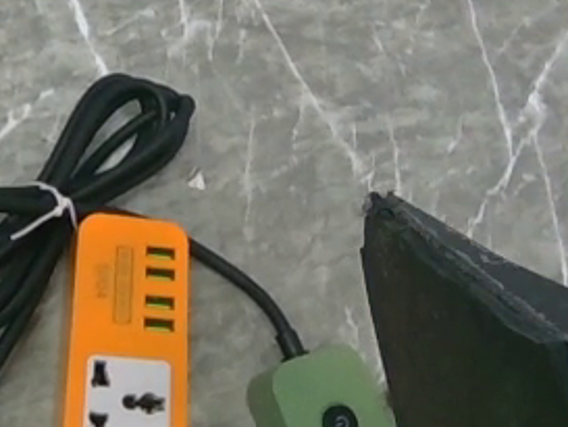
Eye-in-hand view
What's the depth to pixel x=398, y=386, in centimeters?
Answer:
Around 13.5 cm.
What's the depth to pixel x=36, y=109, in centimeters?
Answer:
Around 38.8 cm.
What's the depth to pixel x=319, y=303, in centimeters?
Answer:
Around 40.9 cm.
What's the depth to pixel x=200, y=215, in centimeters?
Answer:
Around 40.2 cm.
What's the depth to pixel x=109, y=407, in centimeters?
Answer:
Around 31.9 cm.
